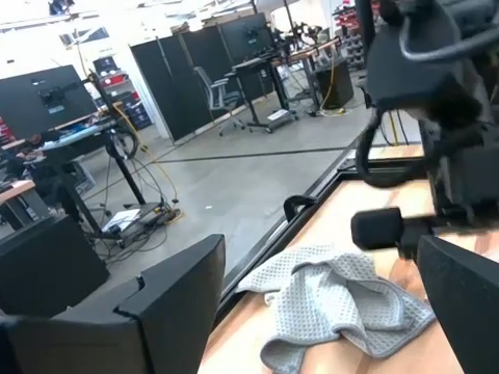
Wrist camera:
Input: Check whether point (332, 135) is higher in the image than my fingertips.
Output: yes
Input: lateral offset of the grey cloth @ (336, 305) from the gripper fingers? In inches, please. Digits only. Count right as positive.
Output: +2.3
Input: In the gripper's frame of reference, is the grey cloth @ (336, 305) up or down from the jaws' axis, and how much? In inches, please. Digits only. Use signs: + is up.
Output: -11.5
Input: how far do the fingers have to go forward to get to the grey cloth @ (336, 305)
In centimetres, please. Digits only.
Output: 33.4
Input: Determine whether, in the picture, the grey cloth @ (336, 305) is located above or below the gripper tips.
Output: below
